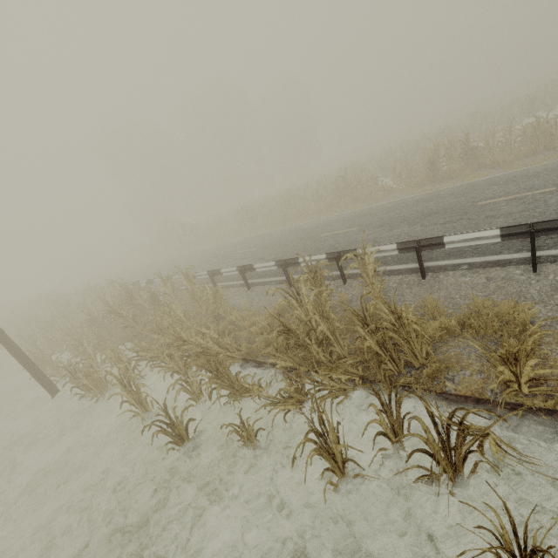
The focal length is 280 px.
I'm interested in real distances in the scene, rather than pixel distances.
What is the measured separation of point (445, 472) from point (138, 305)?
12.1m

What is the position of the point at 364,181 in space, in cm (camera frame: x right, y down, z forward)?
(515, -589, 1689)

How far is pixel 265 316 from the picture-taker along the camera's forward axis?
764cm

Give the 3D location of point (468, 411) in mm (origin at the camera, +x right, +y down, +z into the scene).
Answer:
(1905, 1327, 2803)

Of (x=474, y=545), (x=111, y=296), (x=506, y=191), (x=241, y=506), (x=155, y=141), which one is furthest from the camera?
(x=155, y=141)

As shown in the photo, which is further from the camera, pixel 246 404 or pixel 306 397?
pixel 246 404

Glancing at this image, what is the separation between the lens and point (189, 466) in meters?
5.52

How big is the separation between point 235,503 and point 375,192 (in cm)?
1646

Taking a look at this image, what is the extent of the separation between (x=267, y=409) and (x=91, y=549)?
3690mm

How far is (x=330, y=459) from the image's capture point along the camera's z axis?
354 centimetres

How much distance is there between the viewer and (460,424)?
2.92 m

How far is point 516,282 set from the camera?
17.7 ft

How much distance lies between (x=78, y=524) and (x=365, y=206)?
614 inches

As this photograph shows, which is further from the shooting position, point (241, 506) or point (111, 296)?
point (111, 296)

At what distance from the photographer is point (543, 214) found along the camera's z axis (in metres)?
6.77

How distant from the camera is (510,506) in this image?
3.26 meters

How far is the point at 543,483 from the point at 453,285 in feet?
12.0

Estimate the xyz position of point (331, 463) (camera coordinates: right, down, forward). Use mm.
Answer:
(671, 2344, 3547)

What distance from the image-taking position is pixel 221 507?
455 centimetres

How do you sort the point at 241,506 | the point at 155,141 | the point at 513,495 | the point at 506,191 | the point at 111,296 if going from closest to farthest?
the point at 513,495, the point at 241,506, the point at 506,191, the point at 111,296, the point at 155,141

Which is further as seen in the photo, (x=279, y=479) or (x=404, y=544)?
(x=279, y=479)
